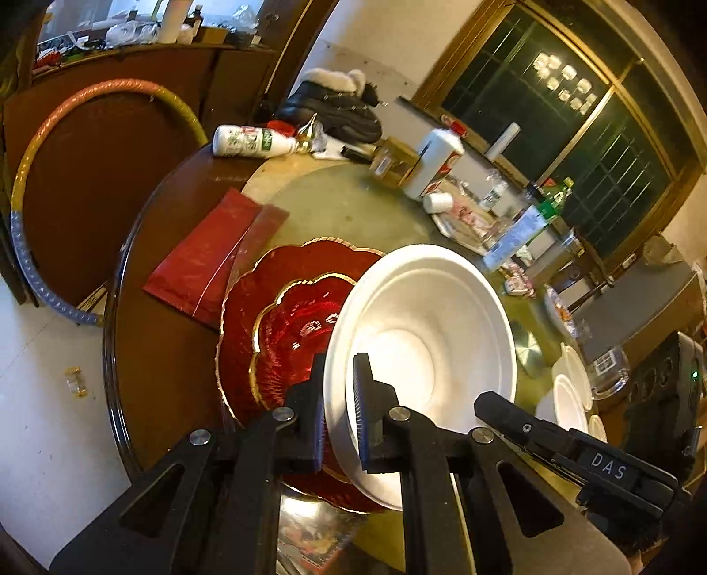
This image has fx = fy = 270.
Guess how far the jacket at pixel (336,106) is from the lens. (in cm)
50.4

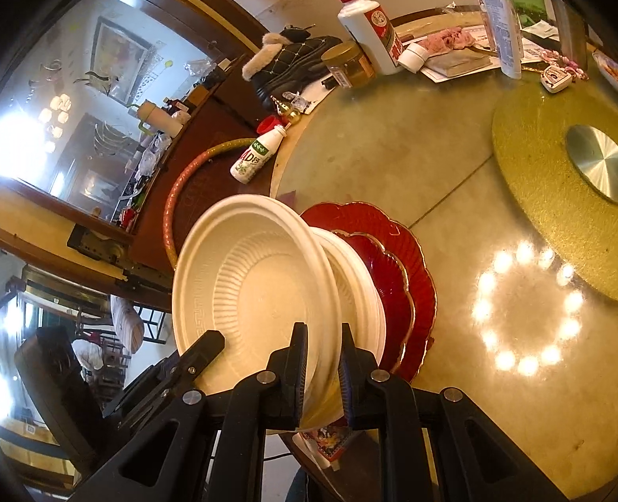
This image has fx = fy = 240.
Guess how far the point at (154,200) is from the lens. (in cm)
92.3

